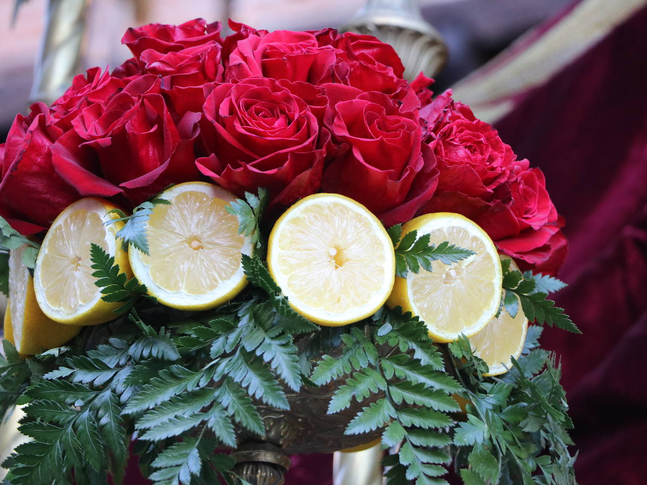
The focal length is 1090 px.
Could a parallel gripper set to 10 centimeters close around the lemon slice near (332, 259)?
yes
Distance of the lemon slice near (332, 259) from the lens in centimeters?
50.4 centimeters
